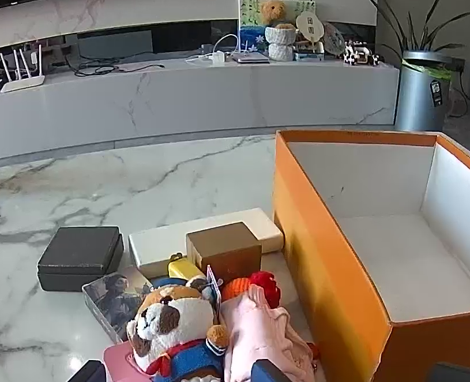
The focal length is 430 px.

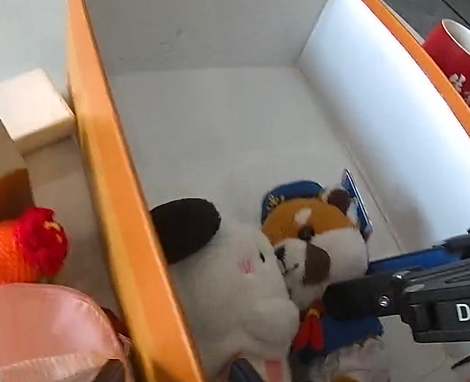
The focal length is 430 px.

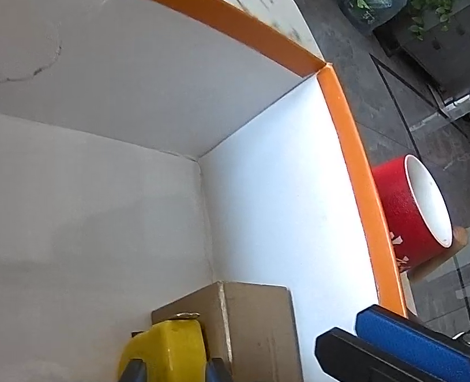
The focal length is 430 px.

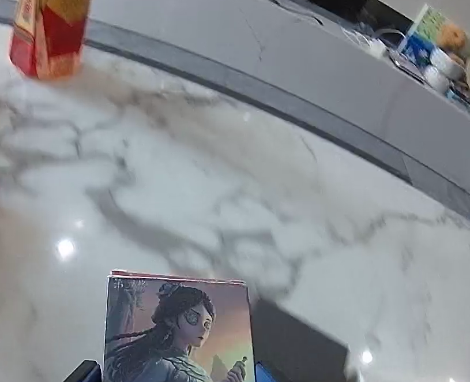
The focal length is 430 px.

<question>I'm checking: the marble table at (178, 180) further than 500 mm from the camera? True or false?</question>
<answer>False</answer>
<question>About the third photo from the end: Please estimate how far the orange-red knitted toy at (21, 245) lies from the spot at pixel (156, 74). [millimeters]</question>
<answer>Approximately 193 mm</answer>
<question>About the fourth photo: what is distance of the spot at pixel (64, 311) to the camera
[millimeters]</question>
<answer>Approximately 222 mm</answer>
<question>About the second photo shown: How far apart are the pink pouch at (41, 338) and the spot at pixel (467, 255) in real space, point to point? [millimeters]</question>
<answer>Approximately 202 mm</answer>
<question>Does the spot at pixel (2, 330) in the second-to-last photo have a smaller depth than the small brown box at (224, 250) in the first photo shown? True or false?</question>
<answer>True</answer>
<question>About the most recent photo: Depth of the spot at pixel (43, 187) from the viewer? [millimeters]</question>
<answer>Approximately 286 mm</answer>
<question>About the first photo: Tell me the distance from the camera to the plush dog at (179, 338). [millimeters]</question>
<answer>Approximately 260 mm</answer>
